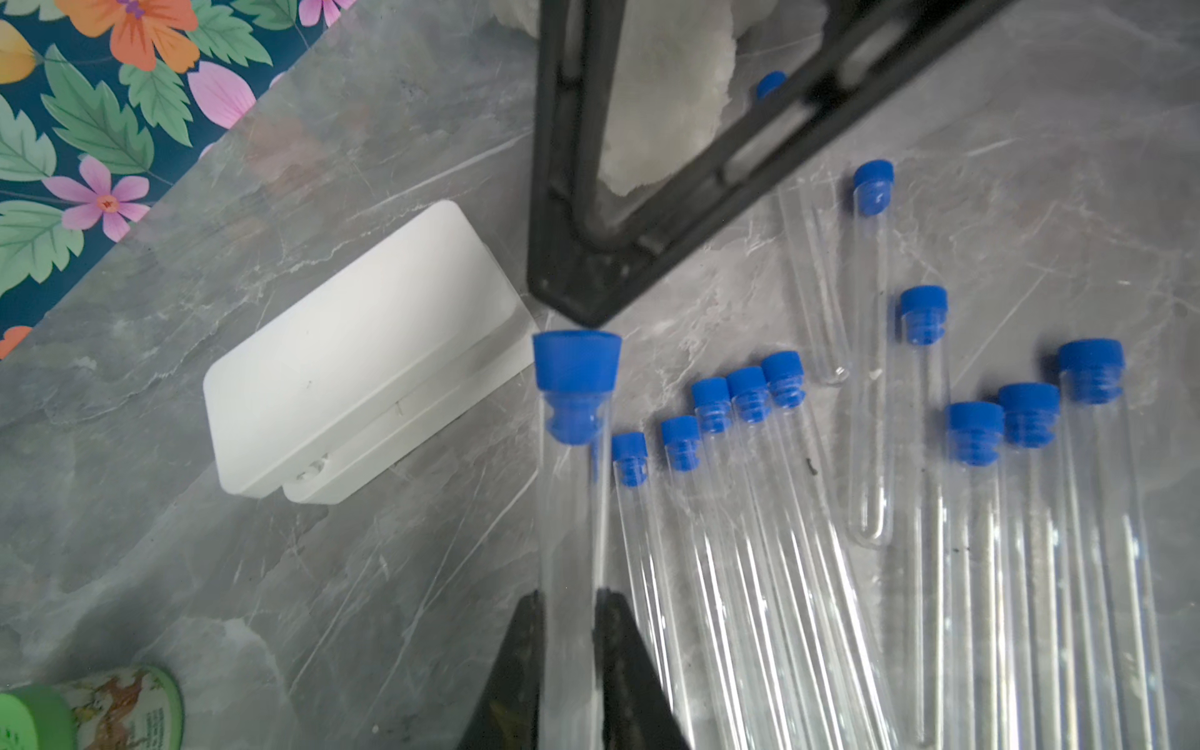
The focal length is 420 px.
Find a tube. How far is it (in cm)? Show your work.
Location: (869, 310)
Edges: (870, 162), (870, 546)
Size in the image = 546 − 162 = 384 px
Physical size ≈ 16.1 cm
Depth = focal length × physical size / size in the image = 420 × 16.1 / 384 = 17.6 cm
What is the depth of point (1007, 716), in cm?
13.7
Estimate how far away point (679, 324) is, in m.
0.20
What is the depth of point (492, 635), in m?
0.18
